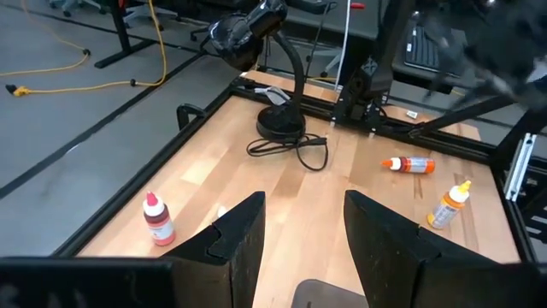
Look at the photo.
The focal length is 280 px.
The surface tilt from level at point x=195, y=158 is 0°.
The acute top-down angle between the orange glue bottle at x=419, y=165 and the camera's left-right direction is 0°.
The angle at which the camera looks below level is 42°.
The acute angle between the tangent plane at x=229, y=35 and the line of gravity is 25°.
